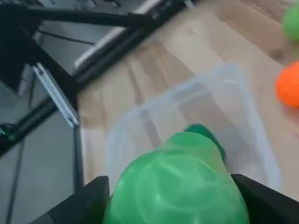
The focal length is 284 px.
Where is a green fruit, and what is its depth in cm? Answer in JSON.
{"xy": [174, 220], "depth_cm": 7.2}
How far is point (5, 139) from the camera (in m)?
0.690
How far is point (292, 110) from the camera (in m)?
0.298
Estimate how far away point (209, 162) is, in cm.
8.6
